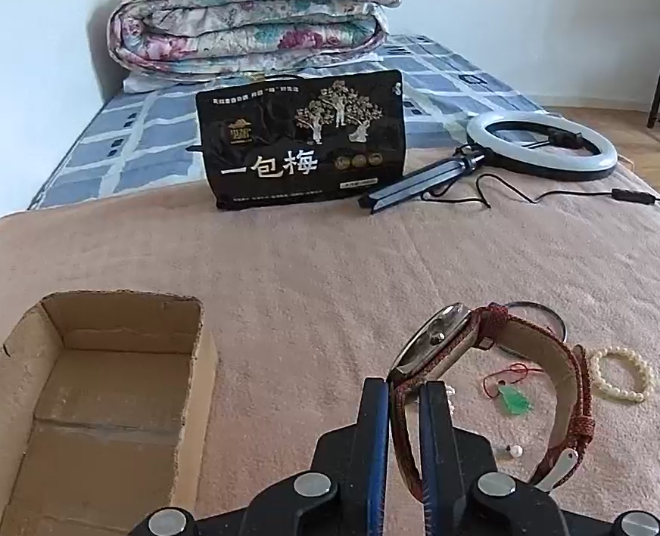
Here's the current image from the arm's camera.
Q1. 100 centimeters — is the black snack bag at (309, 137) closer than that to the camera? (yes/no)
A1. yes

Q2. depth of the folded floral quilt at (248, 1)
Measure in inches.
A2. approx. 39.7 inches

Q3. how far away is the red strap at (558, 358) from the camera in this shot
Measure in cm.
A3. approx. 11.8 centimeters

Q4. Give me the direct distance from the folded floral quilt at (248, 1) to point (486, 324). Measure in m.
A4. approx. 1.137 meters

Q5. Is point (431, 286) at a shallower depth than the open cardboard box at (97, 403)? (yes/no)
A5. no

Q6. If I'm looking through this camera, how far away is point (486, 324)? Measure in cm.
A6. approx. 12.5 centimeters

